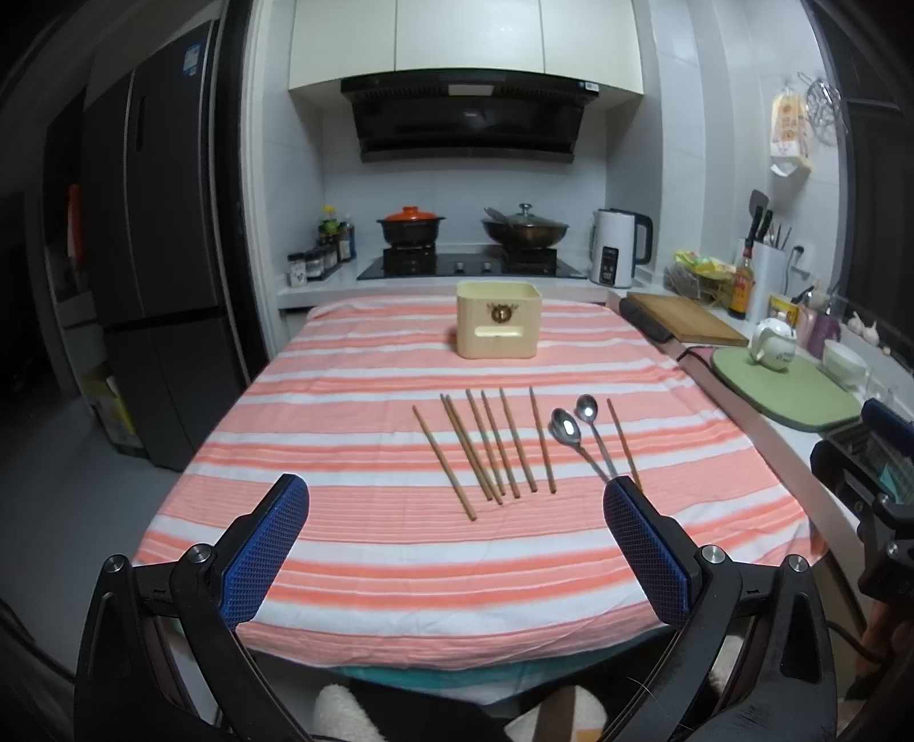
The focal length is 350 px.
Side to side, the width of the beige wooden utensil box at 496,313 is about 0.156 m.
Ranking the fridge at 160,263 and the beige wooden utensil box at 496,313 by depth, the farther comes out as the fridge.
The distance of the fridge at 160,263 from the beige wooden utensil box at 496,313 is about 1.137 m.
